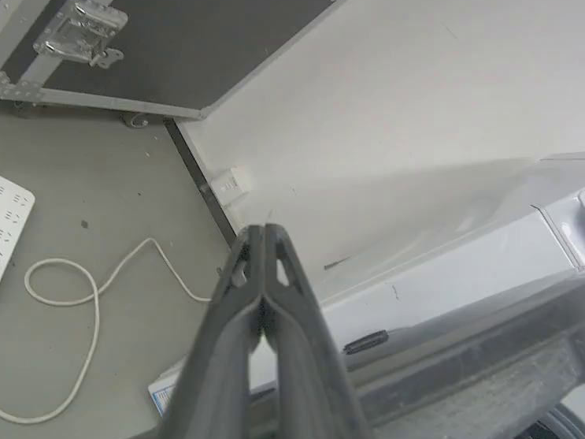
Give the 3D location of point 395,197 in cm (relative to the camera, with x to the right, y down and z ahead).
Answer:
(28.9, -6.2, 110.8)

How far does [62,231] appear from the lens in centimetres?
78.6

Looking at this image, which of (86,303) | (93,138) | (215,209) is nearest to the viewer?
(86,303)

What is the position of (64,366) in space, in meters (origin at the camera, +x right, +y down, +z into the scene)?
(-0.400, 0.260, 0.652)

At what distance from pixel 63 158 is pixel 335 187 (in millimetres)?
736

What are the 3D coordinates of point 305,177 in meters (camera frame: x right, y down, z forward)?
(0.037, -0.129, 1.201)

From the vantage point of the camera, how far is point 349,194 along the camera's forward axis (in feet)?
3.784

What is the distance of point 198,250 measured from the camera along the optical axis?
43.93 inches

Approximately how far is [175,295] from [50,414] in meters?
0.391

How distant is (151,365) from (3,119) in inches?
24.92

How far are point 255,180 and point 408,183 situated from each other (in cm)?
47.5

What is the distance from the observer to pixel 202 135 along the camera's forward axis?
1330 mm

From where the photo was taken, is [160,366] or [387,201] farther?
[387,201]

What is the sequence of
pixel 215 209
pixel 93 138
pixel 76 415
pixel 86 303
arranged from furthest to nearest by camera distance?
pixel 215 209 → pixel 93 138 → pixel 86 303 → pixel 76 415

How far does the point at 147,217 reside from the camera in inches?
39.87

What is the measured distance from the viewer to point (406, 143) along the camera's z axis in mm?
1080

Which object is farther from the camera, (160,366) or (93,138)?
(93,138)

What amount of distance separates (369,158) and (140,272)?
69.5 cm

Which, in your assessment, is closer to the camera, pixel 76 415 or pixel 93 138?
pixel 76 415

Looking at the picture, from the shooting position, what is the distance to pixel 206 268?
3.602 ft

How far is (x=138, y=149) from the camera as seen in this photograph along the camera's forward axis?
1.130 metres

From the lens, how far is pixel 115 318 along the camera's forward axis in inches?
30.77

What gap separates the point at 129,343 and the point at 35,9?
634mm
